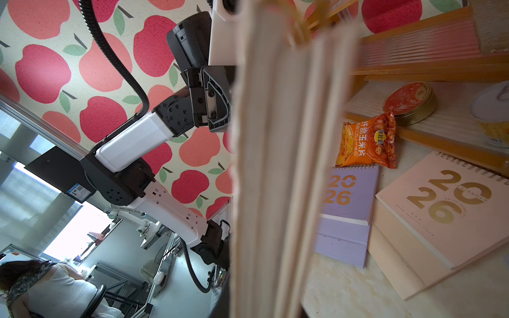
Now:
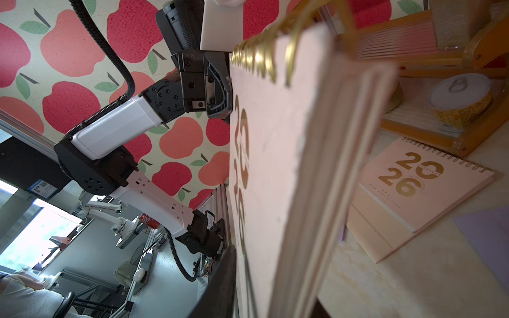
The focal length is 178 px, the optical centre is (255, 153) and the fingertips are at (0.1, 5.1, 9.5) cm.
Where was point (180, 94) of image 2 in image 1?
[190, 109]
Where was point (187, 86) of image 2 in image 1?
[196, 101]
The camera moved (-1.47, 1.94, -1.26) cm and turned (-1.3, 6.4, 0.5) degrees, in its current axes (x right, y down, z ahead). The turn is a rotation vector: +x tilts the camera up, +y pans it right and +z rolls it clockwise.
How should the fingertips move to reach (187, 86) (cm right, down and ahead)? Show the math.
In image 1: (196, 101)
Lens distortion: small
Without the rotation = (196, 101) rotated by (1.3, -6.4, -0.5) degrees = (172, 95)
Disparity in x = 172 - 187 = -15 px
Pixels from centre = 172 - 255 = -83 px
Depth = (focal length × move right - pixels from centre × move ahead) / disparity = (178 × (-1.47) - (-83) × (-1.26)) / (-15) = (-261.66 - 104.58) / (-15) = -366.24 / (-15) = 24.4 cm
Right of the camera ≈ -9.5 cm
Down from the camera ≈ -8.6 cm
From the fingertips = (right, down, depth) - fingertips = (-9.5, -8.6, 24.4) - (0.1, 5.1, 9.5) = (-9.6, -13.7, 14.9) cm
Would the fingertips close on that exact spot? no
